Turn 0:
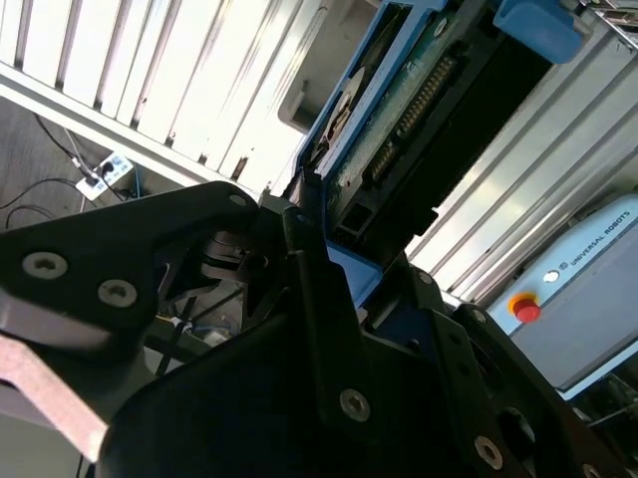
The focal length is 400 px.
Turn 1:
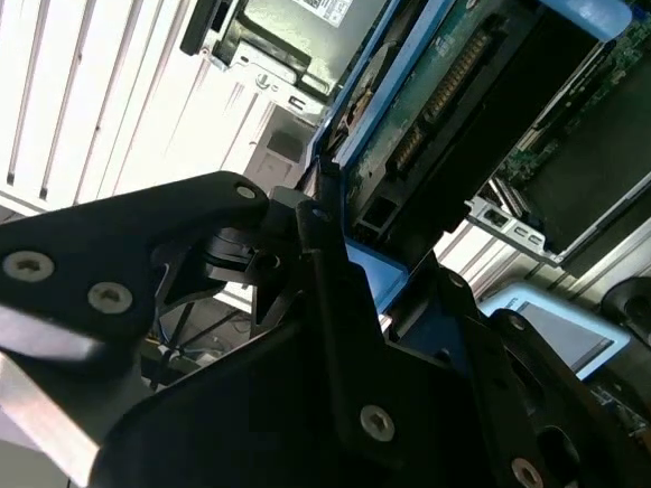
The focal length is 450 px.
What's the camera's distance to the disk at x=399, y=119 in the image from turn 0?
The disk at x=399, y=119 in the image from turn 0 lies at roughly 112 millimeters from the camera.
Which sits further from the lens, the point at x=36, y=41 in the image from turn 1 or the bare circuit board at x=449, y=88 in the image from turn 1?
For the bare circuit board at x=449, y=88 in the image from turn 1 versus the point at x=36, y=41 in the image from turn 1, the deeper object is the point at x=36, y=41 in the image from turn 1.
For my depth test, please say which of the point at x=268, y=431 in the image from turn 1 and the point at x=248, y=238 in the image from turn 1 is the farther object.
Of the point at x=268, y=431 in the image from turn 1 and the point at x=248, y=238 in the image from turn 1, the one with the larger depth is the point at x=248, y=238 in the image from turn 1.
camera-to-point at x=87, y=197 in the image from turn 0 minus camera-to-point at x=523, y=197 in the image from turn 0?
The distance from the camera to the point at x=87, y=197 in the image from turn 0 minus the distance to the point at x=523, y=197 in the image from turn 0 comes out to 948 millimeters.
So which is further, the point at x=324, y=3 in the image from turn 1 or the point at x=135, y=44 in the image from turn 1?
Between the point at x=324, y=3 in the image from turn 1 and the point at x=135, y=44 in the image from turn 1, the object deeper in the scene is the point at x=135, y=44 in the image from turn 1.
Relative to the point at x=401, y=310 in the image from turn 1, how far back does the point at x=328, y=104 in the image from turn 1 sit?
Relative to the camera, the point at x=328, y=104 in the image from turn 1 is deeper than the point at x=401, y=310 in the image from turn 1 by 178 millimeters.
